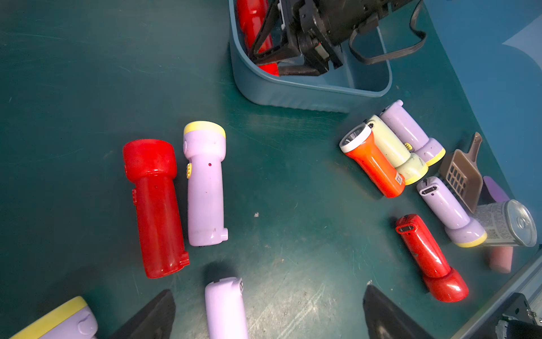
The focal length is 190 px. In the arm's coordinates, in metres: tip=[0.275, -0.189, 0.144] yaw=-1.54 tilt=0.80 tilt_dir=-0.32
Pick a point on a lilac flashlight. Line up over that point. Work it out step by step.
Lilac flashlight: at (204, 147)
Spot straight below the gripper: (229, 256)
Gap right in the picture ≈ -0.037 m
Gap up in the picture ≈ 0.100 m
Picture right, in the arm's axes = (cos(yaw), sin(yaw)) = (cos(-1.54), sin(-1.54)) = (0.031, -1.000)
Picture up, in the arm's axes = (-sin(yaw), cos(yaw)) = (1.000, 0.031)
Move = gap right · picture right + gap up · picture up = -0.037 · (0.031, -1.000) + 0.100 · (1.000, 0.031) = (0.099, 0.040) m
New position = tip + move = (0.275, -0.189) + (0.099, 0.040) = (0.374, -0.149) m
Distance to move = √(0.099² + 0.040²) = 0.107 m
Lined up before moving (within 0.02 m)? 0.107 ≥ 0.02, so no
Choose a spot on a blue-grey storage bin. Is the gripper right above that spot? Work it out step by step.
Blue-grey storage bin: at (337, 91)
Spot straight below the gripper: (229, 256)
Gap right in the picture ≈ 0.116 m
Gap up in the picture ≈ 0.185 m
Picture right, in the arm's axes = (cos(yaw), sin(yaw)) = (cos(-1.54), sin(-1.54)) = (0.031, -1.000)
Picture up, in the arm's axes = (-sin(yaw), cos(yaw)) = (1.000, 0.031)
Move = gap right · picture right + gap up · picture up = 0.116 · (0.031, -1.000) + 0.185 · (1.000, 0.031) = (0.189, -0.110) m
New position = tip + move = (0.275, -0.189) + (0.189, -0.110) = (0.464, -0.299) m
Distance to move = √(0.189² + (-0.110)²) = 0.219 m
Lined up (within 0.02 m)? 0.219 ≥ 0.02, so no
